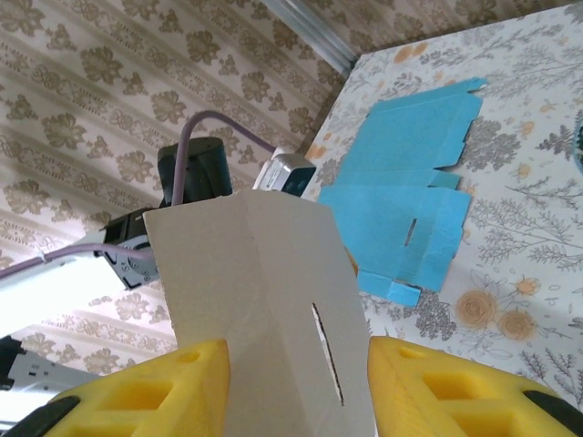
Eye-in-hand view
Say the depth of point (207,147). Round it. Tell me briefly.
Roughly 14 inches.
How far does the camera sit from point (566,422)? Round it. Tell me briefly.
Close to 2 inches.
Measure the straight-line distance from point (566,422) to point (358,123). Round it. Tell me briefly.
Somewhere around 27 inches.
If I'm looking through this camera, how far away is point (148,198)? Round it. Tell me briefly.
Looks like 30 inches.
Point (406,312) is how far from the camera? Round it. Answer in a sentence.
I'd estimate 17 inches.
What depth would a depth sensor at the camera report for point (66,33)? Round it. Answer in a sentence.
Its depth is about 24 inches.
